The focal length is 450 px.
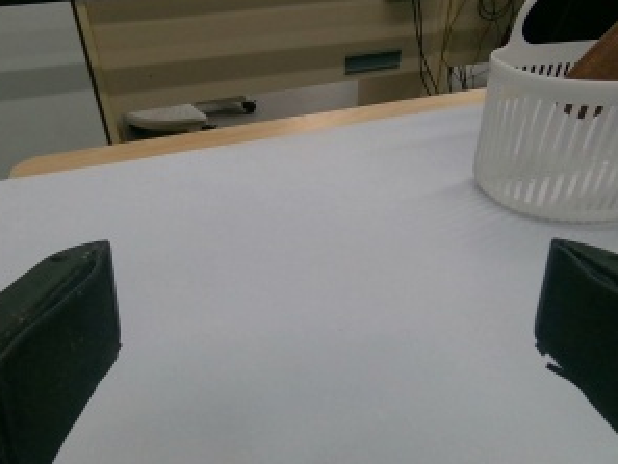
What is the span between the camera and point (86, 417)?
18.5 cm

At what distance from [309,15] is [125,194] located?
1238 millimetres

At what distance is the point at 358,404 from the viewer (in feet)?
0.636

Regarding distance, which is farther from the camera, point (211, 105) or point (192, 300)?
point (211, 105)

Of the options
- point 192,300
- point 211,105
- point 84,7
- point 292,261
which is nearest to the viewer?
point 192,300

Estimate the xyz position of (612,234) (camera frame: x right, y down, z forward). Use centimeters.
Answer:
(19.2, 0.1, 29.9)

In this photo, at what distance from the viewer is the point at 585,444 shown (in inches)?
7.13

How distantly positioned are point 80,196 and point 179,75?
112.8 cm

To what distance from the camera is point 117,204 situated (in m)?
0.327

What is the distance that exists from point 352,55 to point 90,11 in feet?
2.659

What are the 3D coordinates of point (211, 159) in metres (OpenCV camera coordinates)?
(-0.086, -0.064, 0.391)

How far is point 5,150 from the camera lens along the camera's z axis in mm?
1212

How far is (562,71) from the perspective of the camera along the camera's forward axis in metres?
0.340

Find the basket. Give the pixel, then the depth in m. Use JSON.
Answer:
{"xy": [594, 127], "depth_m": 0.268}

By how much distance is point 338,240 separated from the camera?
29.3 centimetres

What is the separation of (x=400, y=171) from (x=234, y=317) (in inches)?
7.86

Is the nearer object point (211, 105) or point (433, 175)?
point (433, 175)

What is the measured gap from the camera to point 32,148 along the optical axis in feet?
4.065
